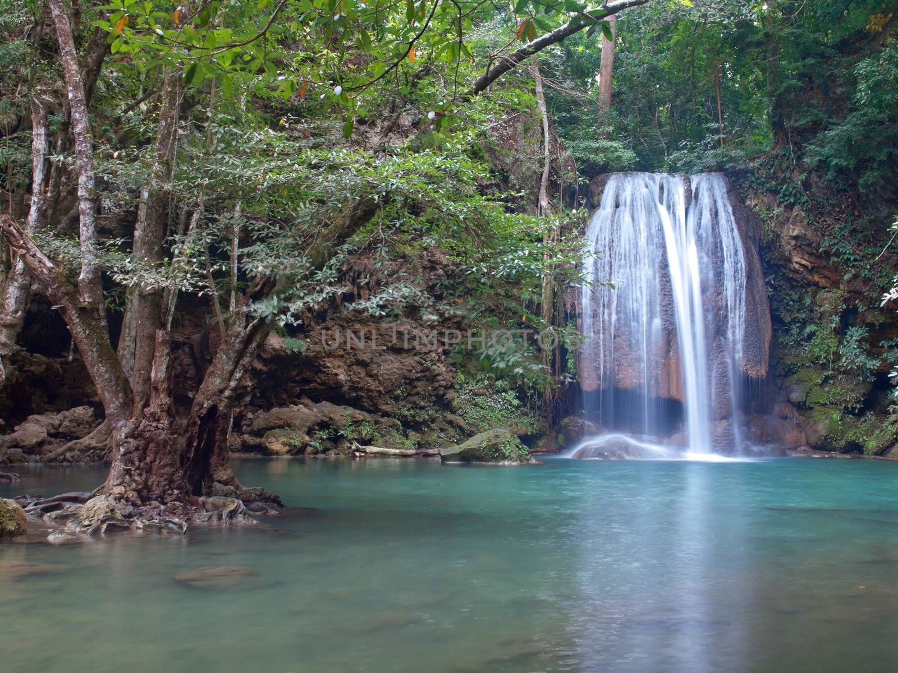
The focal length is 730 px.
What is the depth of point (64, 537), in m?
6.785
